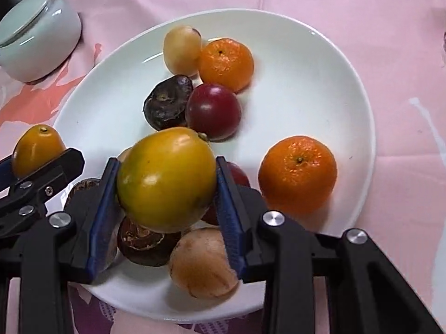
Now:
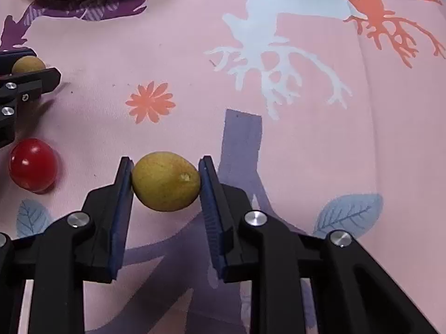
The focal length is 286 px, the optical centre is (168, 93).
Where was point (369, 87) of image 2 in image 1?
out of view
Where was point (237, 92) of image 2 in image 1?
out of view
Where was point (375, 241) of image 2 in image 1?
out of view
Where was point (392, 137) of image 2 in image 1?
out of view
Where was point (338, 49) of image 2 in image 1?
out of view
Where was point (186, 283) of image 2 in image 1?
out of view
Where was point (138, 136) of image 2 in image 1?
out of view
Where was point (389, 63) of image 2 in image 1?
out of view
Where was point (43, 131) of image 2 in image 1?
out of view
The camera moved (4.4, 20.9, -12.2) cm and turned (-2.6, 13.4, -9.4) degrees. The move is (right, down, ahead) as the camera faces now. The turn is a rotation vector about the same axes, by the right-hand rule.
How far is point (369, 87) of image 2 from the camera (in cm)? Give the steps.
Same point in image 1: out of view, so can't triangulate
Depth by eye ≈ 17.0 cm
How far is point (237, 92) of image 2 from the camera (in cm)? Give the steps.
Same point in image 1: out of view, so can't triangulate
Depth by eye ≈ 18.7 cm
